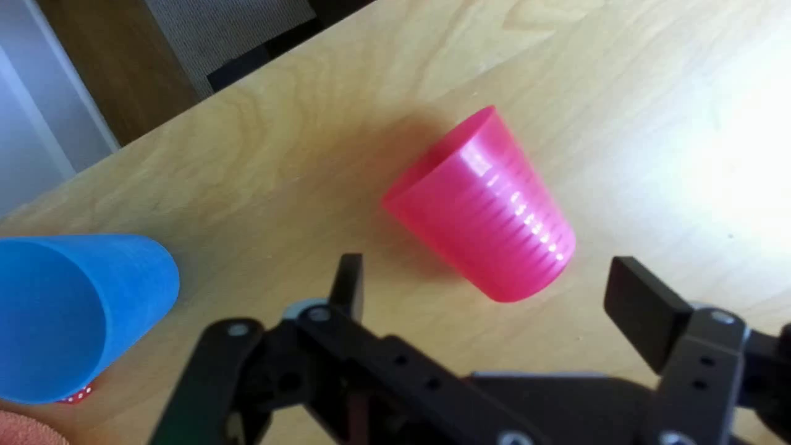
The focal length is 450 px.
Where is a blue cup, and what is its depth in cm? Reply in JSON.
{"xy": [89, 285], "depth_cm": 21.2}
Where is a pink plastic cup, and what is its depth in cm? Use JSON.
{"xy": [471, 199], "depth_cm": 19.2}
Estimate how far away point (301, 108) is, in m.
0.272
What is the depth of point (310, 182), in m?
0.276
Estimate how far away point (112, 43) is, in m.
1.126
